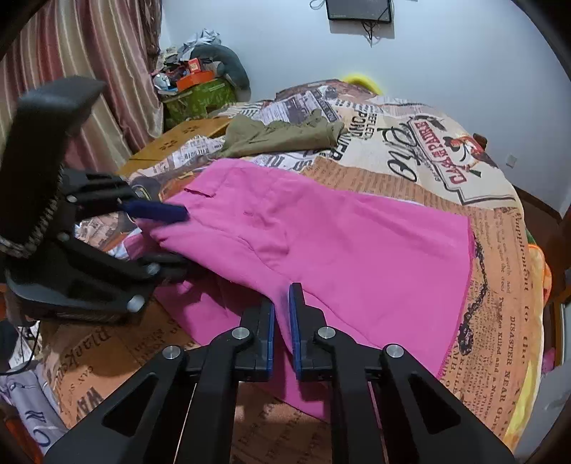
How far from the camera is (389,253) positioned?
192mm

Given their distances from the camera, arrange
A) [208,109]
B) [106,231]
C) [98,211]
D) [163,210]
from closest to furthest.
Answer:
[98,211] → [163,210] → [106,231] → [208,109]

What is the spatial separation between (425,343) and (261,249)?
159 mm

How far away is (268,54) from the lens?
3.955 ft

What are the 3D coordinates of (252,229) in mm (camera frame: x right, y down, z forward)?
(-25, -7, 204)

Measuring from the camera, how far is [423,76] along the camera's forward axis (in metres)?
0.87

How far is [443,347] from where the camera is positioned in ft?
0.41

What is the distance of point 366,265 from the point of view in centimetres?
18.5

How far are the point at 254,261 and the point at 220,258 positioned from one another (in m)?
0.02

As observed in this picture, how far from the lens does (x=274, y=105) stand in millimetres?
669

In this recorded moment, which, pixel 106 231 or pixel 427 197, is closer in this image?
pixel 427 197

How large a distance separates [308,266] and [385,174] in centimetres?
24.7

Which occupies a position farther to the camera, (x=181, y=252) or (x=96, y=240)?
(x=96, y=240)

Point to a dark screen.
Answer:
[357,9]

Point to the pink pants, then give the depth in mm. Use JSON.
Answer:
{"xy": [357, 250], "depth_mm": 196}

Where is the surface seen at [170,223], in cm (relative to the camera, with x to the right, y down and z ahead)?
(-8.8, -1.1, 16.2)

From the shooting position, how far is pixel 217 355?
67mm

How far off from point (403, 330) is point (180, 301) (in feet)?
0.56

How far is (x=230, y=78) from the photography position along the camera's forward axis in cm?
135.0

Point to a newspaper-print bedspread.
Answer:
[500, 285]
